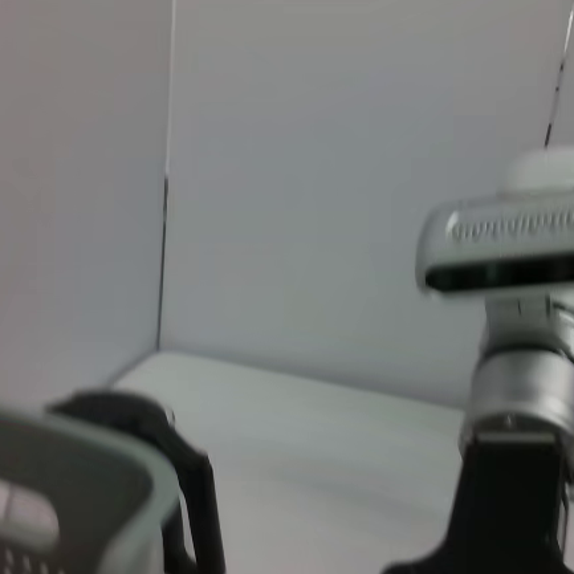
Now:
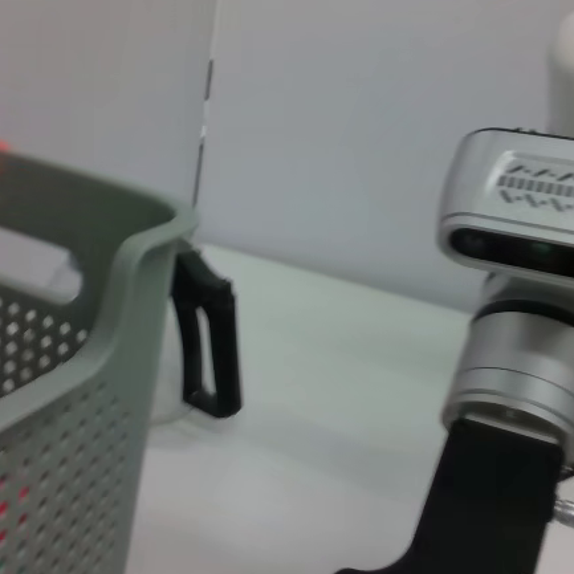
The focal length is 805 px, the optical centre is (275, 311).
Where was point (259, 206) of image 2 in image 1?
[223, 313]
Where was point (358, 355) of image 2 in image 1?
[333, 480]
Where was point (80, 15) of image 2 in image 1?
[34, 174]
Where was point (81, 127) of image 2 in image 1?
[42, 277]
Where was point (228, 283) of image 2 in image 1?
[205, 456]
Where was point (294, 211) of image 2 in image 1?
[258, 316]
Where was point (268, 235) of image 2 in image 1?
[234, 340]
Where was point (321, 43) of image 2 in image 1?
[272, 157]
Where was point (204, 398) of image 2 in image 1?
[185, 570]
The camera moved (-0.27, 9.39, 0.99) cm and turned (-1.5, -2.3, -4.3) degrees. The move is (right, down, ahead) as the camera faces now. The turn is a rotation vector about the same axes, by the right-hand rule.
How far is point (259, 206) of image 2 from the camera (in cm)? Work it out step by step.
In image 1: (223, 313)
Lens distortion: small
Corrected for the turn = (223, 313) rotated by (1.5, 2.3, 4.3) degrees = (256, 289)
Shift in y = 289 - 206 = 83 px
Pixels from centre = 289 - 311 = -22 px
Depth = (focal length * move down - pixels from centre * move ahead) / shift = (805 * 9.39 - (-22) * 0.99) / 83 = (7558.95 - (-21.78)) / 83 = 7580.73 / 83 = 91.3 cm
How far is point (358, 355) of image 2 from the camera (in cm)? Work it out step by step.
In image 1: (333, 480)
Lens distortion: small
Corrected for the turn = (333, 480) rotated by (1.5, 2.3, 4.3) degrees = (353, 464)
Shift in y = 464 - 355 = 109 px
Pixels from centre = 464 - 311 = 153 px
Depth = (focal length * move down - pixels from centre * move ahead) / shift = (805 * 9.39 - 153 * 0.99) / 109 = (7558.95 - 151.47) / 109 = 7407.48 / 109 = 68.0 cm
